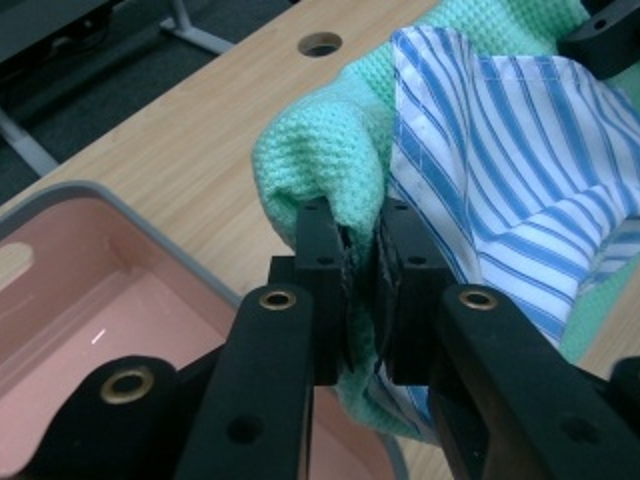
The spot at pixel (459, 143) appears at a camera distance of 0.109 m.
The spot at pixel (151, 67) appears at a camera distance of 1.721 m.
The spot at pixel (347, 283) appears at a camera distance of 0.091 m.
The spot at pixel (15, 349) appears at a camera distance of 0.294 m.
